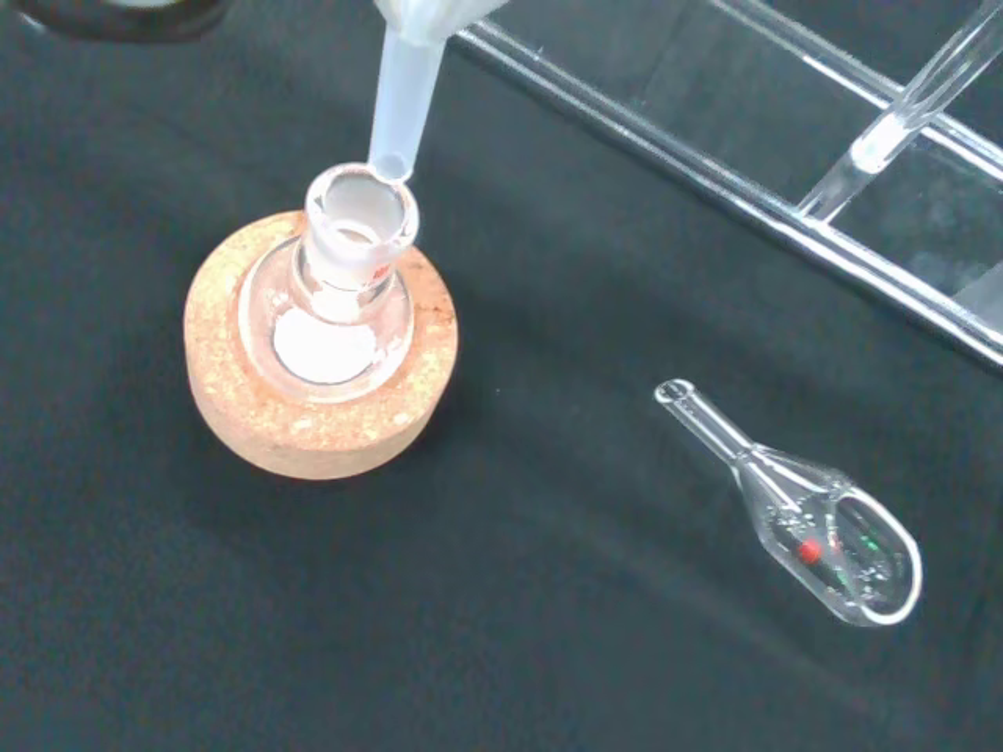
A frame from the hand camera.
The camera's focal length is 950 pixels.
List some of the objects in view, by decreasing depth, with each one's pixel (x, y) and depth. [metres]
1. clear acrylic rack: [862, 173], 0.405 m
2. glass tube: [978, 41], 0.352 m
3. pear-shaped glass vessel: [840, 542], 0.320 m

